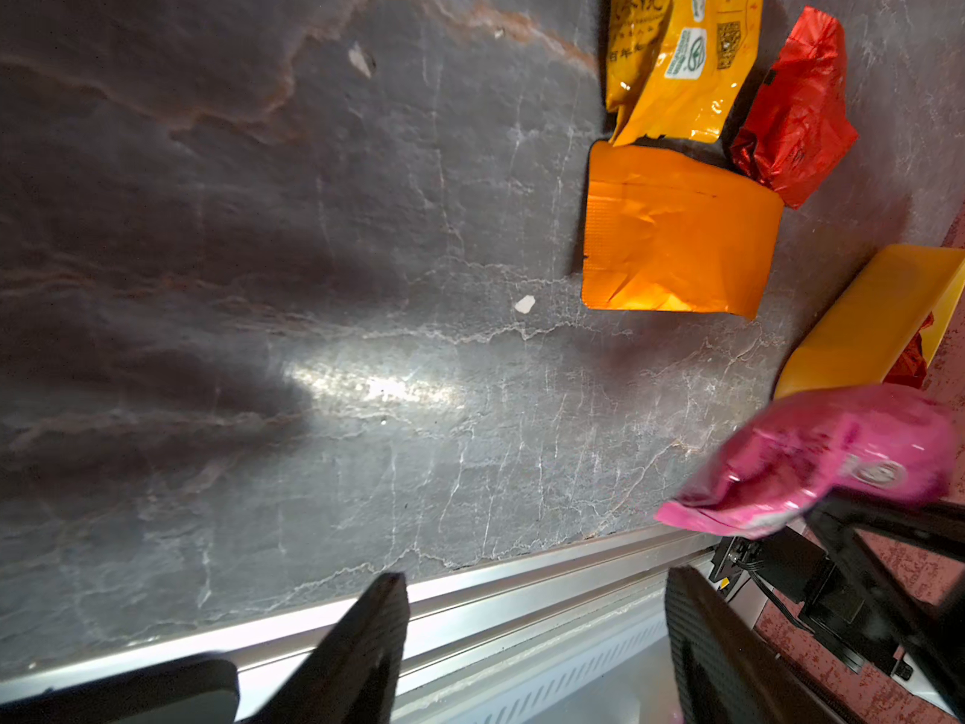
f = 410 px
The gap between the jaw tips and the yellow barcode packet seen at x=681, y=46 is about 14.3 centimeters.
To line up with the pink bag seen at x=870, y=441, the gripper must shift right.
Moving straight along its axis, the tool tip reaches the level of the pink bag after 5.0 centimeters.
